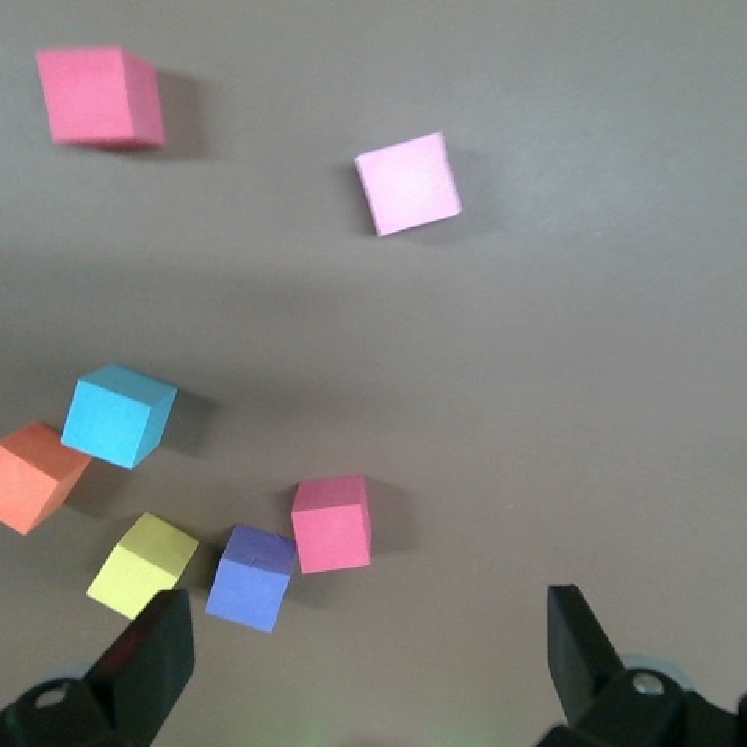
Need depth of the pink block near (409,184) from the camera. A rough figure will do. 18 inches
How should I move, left or right, to get my gripper in line with the pink block near (409,184)? right
End effector frame, image vertical: up or down toward the pink block near (409,184)? up
Tell me the sideways distance I'd have to cover to line up with the blue block near (119,409). A rough figure will do. 9 inches to the left
How far to go forward till I'm level with the orange block near (28,473)? A rough figure will do. 13 inches
